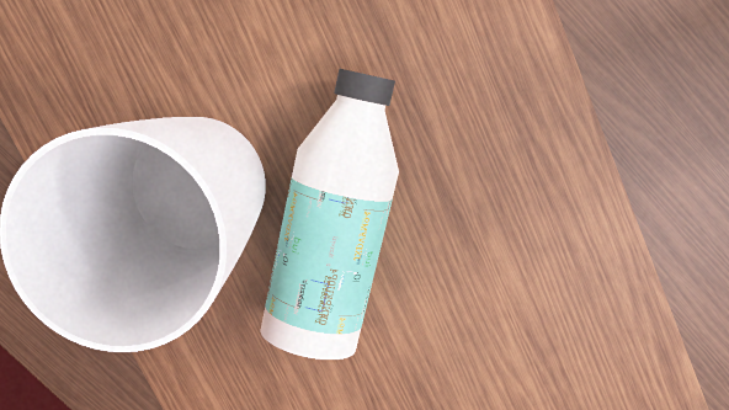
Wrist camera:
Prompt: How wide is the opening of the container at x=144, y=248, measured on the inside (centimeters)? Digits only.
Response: 8.3

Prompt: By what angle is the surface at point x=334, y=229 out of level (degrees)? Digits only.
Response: 1

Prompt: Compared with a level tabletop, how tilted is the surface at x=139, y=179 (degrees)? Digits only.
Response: 1

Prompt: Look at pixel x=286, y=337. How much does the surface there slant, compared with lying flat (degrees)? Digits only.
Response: 25

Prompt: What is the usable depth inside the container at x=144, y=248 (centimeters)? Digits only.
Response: 14.7

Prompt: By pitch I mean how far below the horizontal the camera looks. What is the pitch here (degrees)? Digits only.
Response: 80

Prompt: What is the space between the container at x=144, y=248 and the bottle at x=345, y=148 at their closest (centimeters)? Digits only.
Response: 1.3

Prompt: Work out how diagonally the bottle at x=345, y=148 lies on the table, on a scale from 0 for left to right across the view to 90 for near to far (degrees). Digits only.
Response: 77

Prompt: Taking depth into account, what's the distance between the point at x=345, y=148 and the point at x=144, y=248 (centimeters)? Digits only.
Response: 12.5

